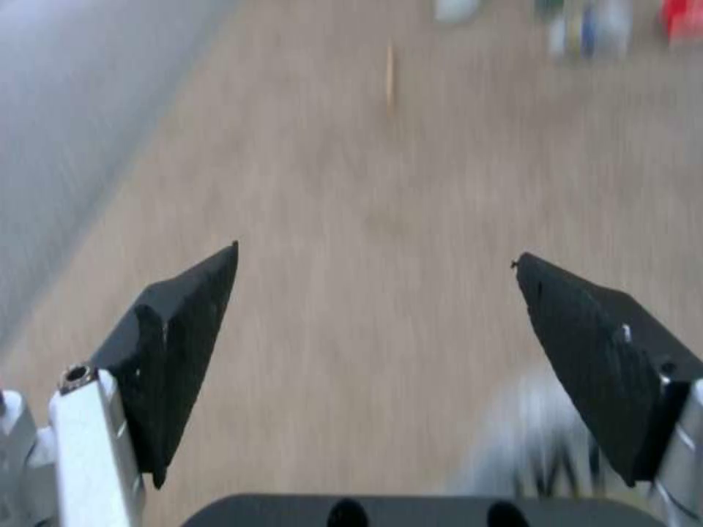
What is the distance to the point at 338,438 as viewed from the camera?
44.8cm

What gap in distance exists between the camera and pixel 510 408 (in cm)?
42.5

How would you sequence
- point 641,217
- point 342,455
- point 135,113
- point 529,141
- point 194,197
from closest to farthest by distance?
point 342,455
point 641,217
point 529,141
point 194,197
point 135,113

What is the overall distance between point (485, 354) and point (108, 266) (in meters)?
0.708

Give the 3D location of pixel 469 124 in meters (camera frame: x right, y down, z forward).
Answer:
(0.239, -0.213, 0.723)

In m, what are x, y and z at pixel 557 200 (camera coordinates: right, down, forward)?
(0.333, -0.079, 0.577)

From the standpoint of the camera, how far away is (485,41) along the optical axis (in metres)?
0.889

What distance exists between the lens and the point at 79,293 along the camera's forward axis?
68.5cm

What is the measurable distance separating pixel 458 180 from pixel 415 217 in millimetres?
101

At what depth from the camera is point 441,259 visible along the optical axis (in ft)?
1.837

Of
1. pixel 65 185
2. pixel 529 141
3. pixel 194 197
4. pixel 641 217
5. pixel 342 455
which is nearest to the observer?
pixel 342 455

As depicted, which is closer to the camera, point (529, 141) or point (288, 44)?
point (529, 141)

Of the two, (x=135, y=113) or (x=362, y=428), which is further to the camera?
(x=135, y=113)

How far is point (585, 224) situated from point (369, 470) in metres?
0.421

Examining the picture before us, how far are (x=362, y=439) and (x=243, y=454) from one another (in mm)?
155

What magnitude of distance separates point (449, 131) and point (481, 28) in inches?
13.94

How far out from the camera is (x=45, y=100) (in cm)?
126.9

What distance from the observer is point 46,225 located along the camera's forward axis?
32.94 inches

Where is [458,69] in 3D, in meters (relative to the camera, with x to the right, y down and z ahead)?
(0.252, -0.346, 0.844)

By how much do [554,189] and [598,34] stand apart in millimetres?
384

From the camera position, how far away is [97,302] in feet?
2.168

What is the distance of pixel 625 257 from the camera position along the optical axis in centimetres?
49.8
